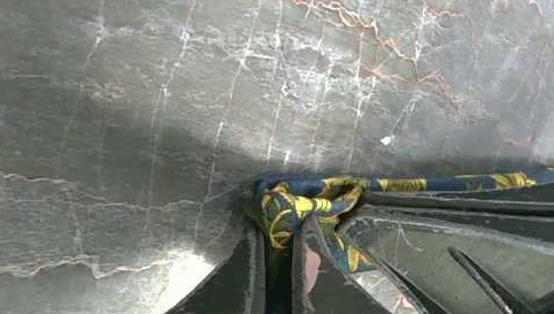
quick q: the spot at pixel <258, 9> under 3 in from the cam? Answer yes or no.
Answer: no
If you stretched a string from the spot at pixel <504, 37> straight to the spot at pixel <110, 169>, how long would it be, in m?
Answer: It's about 0.169 m.
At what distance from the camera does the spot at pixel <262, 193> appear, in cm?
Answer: The depth is 14.3 cm.
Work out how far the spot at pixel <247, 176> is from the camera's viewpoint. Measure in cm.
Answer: 15.2 cm, roughly.
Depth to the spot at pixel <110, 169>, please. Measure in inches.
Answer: Roughly 5.0 in from the viewpoint.
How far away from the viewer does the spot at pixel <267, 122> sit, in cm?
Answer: Maybe 15.0 cm.
